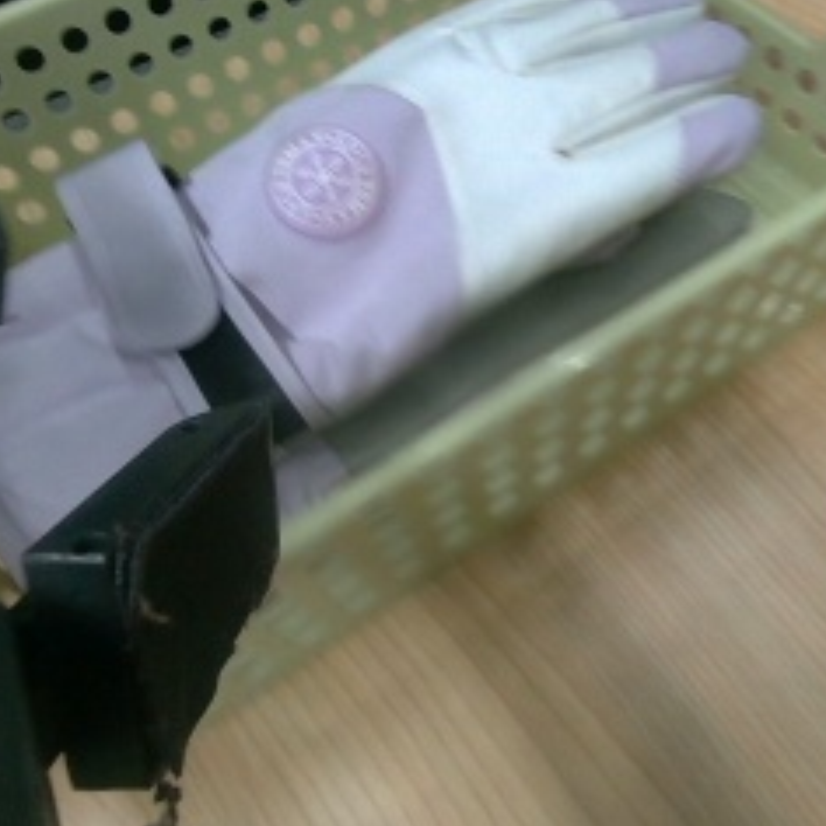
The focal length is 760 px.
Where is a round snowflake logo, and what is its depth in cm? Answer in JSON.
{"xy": [327, 183], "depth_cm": 19.2}
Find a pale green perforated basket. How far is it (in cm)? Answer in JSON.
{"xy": [75, 71], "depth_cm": 24.2}
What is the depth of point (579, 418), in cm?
18.7
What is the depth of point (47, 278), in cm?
19.9
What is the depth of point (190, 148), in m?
0.286
